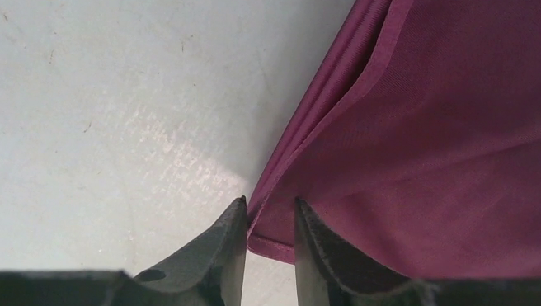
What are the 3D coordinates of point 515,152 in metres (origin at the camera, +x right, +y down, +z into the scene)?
(0.111, 0.000, 0.159)

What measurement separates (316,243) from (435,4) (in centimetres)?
9.9

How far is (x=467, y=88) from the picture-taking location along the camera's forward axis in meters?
0.144

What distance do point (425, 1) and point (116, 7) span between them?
0.115 m

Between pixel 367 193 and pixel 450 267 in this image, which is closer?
pixel 367 193

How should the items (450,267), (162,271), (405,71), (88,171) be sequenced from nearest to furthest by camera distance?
(162,271)
(405,71)
(88,171)
(450,267)

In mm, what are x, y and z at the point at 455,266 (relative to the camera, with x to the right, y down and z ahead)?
(98, 60, 185)

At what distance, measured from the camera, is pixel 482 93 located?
14.5 centimetres

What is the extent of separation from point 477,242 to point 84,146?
196mm

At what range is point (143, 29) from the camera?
13.9 centimetres

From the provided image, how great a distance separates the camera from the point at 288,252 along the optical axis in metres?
0.171

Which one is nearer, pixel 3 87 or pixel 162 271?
pixel 162 271

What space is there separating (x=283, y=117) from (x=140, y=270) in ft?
0.367

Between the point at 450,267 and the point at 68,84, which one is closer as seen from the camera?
the point at 68,84

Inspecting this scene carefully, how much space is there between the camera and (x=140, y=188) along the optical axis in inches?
6.54

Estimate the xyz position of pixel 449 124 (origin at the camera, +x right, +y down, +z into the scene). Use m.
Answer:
(0.075, -0.012, 0.149)

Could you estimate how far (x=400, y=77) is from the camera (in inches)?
5.55

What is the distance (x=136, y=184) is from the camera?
165 millimetres

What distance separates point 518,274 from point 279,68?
6.71 inches

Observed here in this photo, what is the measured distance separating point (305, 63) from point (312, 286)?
0.092 m

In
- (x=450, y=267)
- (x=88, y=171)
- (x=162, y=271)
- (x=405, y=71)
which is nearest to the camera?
(x=162, y=271)

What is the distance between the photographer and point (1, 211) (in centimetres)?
16.9

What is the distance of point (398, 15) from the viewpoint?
0.411ft
